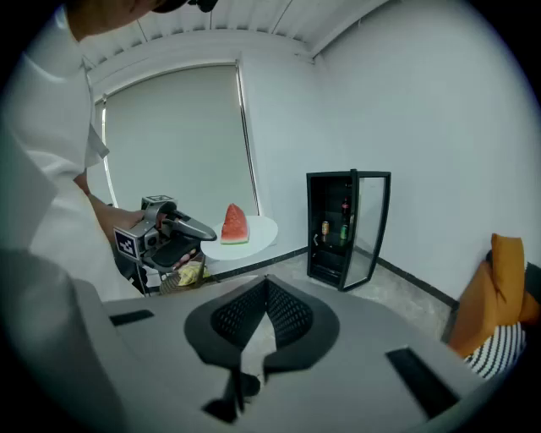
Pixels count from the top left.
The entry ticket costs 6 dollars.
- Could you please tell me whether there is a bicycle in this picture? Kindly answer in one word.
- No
- Which lies at a shorter distance from the camera: the point seen at column 253, row 232 or the fridge seen at column 338, row 228? Use a full sentence.
- Of the fridge seen at column 338, row 228 and the point seen at column 253, row 232, the one nearer the lens is the point seen at column 253, row 232.
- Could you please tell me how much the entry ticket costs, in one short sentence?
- The entry ticket costs 6 dollars.
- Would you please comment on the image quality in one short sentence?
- The picture is a little soft, with strong wide-angle distortion and dark corners.
- Report the depth value at point column 260, row 145. Use a full sentence.
- Point column 260, row 145 appears at a camera distance of 112.0 centimetres.
- Range to point column 373, row 270? Use a full sentence.
- The z-distance from the camera to point column 373, row 270 is 91.6 centimetres.
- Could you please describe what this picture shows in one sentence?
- A wide-angle view of a white-walled room shows a person holding a gripper device near a white round table with a piece of watermelon, with a small black cabinet standing open and an orange seat at the right.
- Point column 294, row 238: how much farther than point column 238, row 172? Use a full sentence.
- Along the optical axis, point column 294, row 238 is offset behind point column 238, row 172 by 30.6 centimetres.
